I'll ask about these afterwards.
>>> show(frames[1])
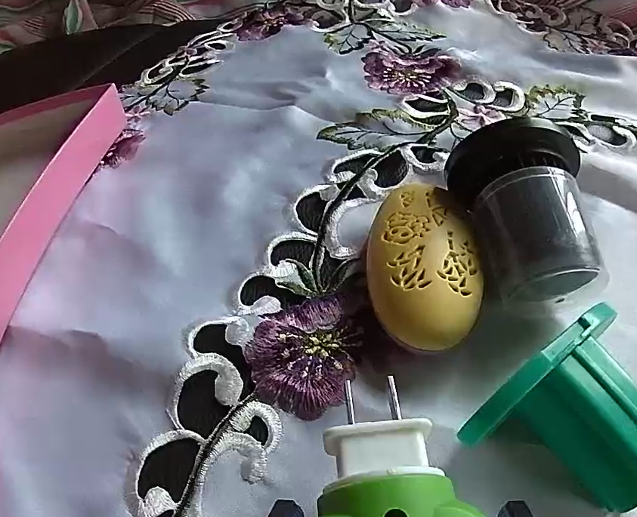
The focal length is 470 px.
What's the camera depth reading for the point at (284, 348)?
~160 millimeters
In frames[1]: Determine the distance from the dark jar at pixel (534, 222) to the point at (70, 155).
~212 millimeters
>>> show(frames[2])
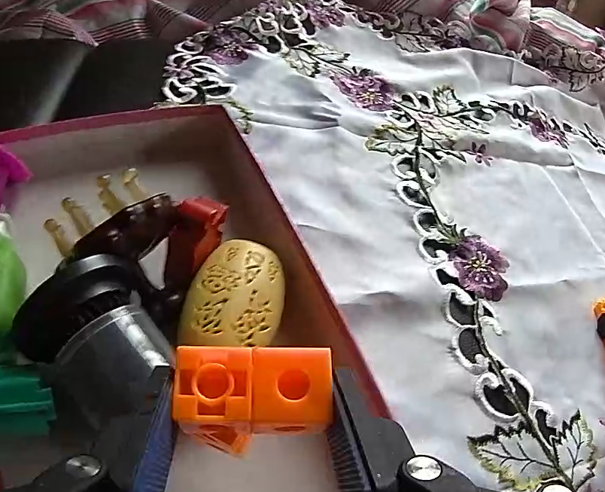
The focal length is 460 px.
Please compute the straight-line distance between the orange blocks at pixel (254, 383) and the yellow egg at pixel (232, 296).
~90 millimeters
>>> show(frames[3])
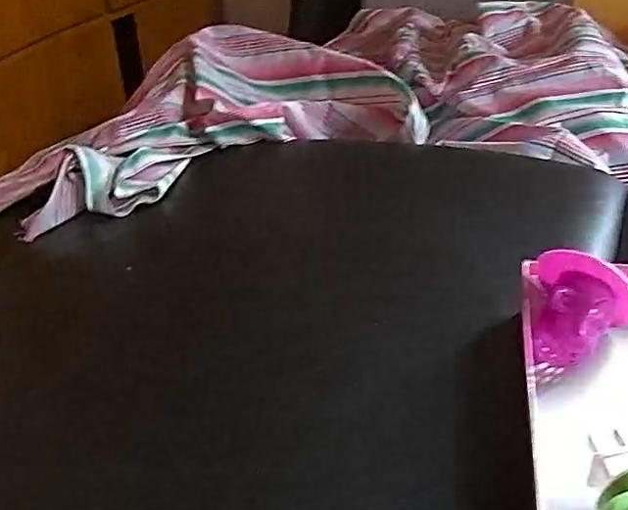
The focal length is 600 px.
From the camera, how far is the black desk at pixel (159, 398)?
~311 millimeters
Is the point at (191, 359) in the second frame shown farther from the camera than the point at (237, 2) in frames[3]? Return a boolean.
false
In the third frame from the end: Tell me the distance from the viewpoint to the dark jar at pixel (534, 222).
~149 millimeters
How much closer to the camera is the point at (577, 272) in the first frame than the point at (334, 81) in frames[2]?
277 millimeters
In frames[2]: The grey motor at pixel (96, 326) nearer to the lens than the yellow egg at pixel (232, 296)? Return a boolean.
true
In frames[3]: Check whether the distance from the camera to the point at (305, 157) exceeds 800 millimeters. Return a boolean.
false
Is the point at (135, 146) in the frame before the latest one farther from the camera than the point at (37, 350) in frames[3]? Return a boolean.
false
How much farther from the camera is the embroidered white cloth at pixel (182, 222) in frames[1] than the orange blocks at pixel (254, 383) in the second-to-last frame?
101 millimeters
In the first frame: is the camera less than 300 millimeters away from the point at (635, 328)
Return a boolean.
true
